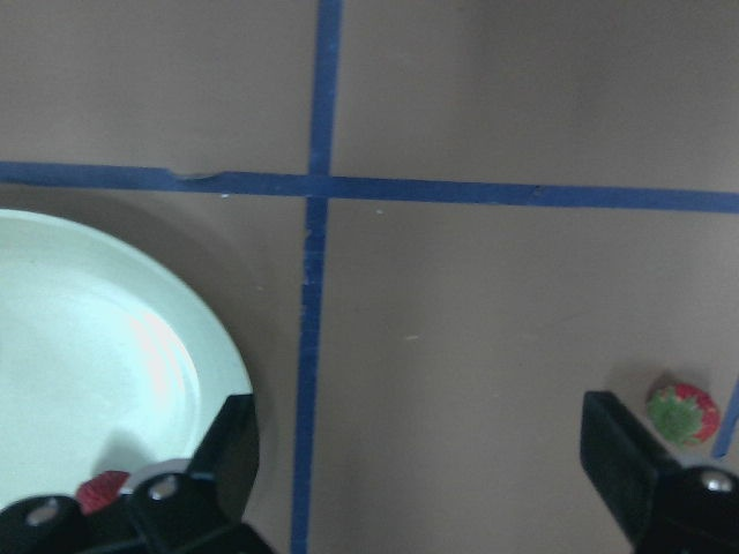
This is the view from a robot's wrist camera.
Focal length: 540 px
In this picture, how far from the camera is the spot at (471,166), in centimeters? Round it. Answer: 24 cm
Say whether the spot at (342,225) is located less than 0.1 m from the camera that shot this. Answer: no
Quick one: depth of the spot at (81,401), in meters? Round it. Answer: 0.25 m
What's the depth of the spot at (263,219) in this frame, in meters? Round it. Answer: 0.24 m
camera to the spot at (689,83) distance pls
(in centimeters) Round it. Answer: 24 cm
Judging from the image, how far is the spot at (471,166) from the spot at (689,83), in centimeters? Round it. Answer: 10 cm
